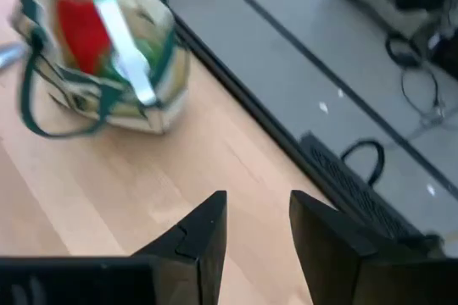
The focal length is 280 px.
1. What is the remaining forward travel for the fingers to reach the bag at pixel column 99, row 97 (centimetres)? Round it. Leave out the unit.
17
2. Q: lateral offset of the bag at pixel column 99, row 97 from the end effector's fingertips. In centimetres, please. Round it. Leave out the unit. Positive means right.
-14
